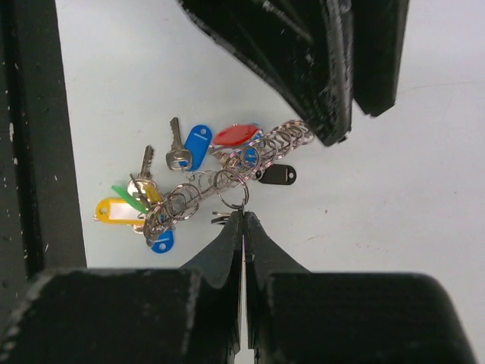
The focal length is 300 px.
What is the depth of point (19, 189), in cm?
24.2
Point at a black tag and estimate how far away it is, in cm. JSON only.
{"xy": [278, 174], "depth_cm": 32.2}
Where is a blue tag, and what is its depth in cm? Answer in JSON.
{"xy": [164, 243], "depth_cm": 27.7}
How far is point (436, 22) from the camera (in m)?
0.436
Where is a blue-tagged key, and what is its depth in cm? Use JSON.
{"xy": [198, 142], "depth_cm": 29.3}
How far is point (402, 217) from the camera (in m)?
0.384
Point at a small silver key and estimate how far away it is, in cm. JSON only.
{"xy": [179, 155], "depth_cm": 28.8}
